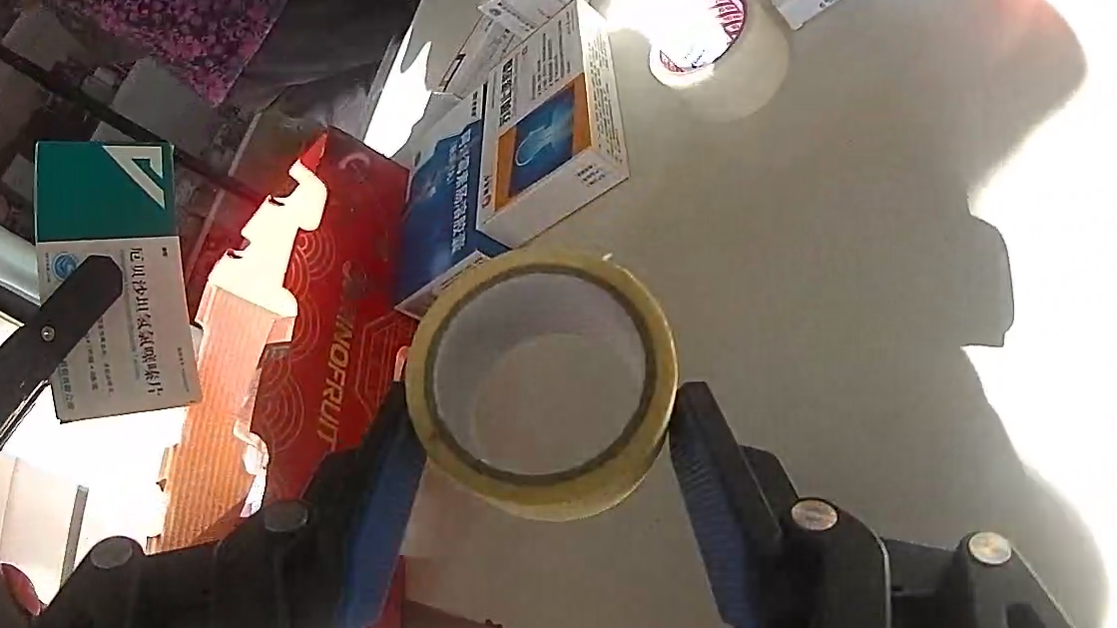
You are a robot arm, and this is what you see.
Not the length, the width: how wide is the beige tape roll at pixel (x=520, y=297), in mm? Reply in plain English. Somewhere near 47 mm.
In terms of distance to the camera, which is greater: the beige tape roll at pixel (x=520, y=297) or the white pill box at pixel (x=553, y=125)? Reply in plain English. Looks like the white pill box.
